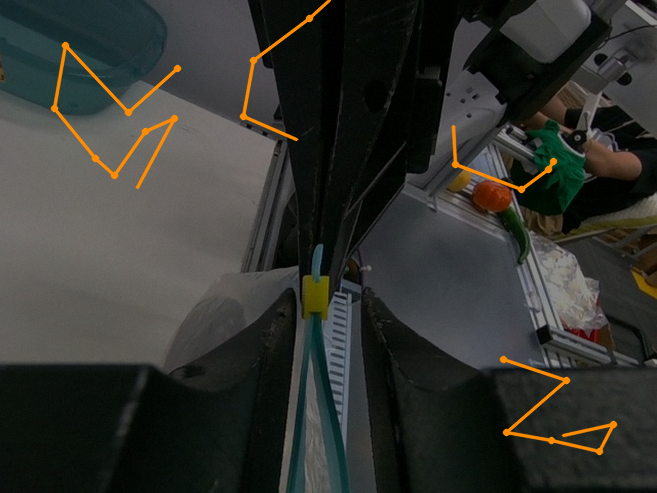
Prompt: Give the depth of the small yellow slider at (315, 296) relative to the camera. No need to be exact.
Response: around 13 cm

